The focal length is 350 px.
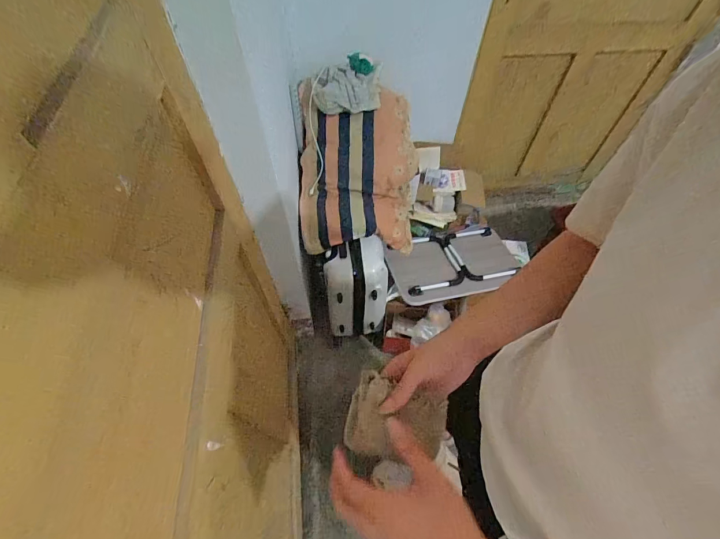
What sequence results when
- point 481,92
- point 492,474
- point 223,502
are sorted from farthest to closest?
point 481,92 → point 223,502 → point 492,474

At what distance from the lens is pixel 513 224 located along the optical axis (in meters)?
2.016

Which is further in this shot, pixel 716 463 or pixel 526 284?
pixel 526 284

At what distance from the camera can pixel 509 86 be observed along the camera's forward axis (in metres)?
1.443

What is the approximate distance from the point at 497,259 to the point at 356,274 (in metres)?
0.690

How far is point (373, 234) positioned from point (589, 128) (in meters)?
1.336

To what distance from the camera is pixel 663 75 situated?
4.509 ft

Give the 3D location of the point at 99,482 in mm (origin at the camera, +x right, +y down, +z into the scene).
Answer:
(-299, 245, 398)

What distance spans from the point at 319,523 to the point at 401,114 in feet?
4.925

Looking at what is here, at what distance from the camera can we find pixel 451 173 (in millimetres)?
1685

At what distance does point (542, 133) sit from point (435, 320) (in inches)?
43.95

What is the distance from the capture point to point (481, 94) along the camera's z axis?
4.707 feet

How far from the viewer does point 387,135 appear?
1.256 m

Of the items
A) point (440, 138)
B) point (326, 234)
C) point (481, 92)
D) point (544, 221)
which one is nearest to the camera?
point (326, 234)

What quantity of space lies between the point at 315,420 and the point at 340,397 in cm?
13.4

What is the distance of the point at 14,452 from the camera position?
0.342 m

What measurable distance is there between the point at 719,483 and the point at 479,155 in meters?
1.737

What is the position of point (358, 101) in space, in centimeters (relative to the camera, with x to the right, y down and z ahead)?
(-0.5, -55.2, 113.9)

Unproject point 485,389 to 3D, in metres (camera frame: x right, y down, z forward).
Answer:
(0.182, 0.174, 0.500)

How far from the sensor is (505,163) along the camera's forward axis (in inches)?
71.54

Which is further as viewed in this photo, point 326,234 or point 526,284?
point 326,234

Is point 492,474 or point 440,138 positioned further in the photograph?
point 440,138

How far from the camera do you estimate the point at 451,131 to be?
1.595 meters
